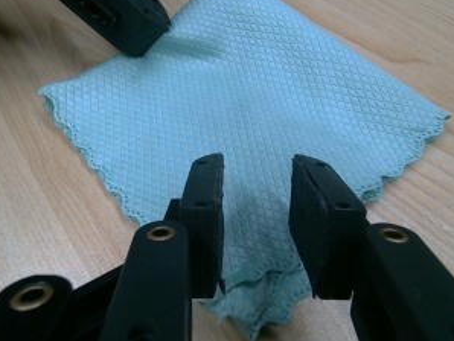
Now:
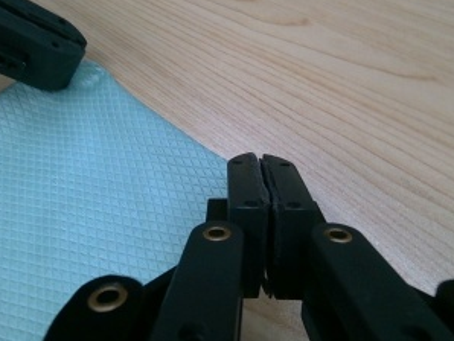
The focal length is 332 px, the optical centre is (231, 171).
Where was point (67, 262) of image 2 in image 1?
[333, 100]
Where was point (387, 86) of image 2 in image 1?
out of view
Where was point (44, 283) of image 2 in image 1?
[319, 110]
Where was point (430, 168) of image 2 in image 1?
out of view
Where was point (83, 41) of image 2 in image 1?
moved
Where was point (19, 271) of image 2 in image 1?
[296, 100]
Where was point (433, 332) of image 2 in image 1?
on the gripper
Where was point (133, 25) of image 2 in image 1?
out of view
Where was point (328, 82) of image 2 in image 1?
out of view
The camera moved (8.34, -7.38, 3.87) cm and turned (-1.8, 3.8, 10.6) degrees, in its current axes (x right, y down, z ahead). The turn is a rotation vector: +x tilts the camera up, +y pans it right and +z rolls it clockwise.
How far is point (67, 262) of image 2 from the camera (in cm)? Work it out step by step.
Same point in image 1: (333, 100)
Lens distortion: small
Corrected for the turn = (333, 100) rotated by (1.8, -3.8, -10.6) degrees = (295, 75)
Shift in x = 295 - 67 = 228 px
Pixels from centre = 295 - 231 = 64 px
Depth = (focal length · move right - pixels from centre · move ahead) / shift = (332 · 8.34 - 64 · 3.87) / 228 = (2768.88 - 247.68) / 228 = 2521.2 / 228 = 11.1 cm
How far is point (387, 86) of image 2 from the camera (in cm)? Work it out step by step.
Same point in image 1: out of view, so can't triangulate
Estimated depth ≈ 14.2 cm
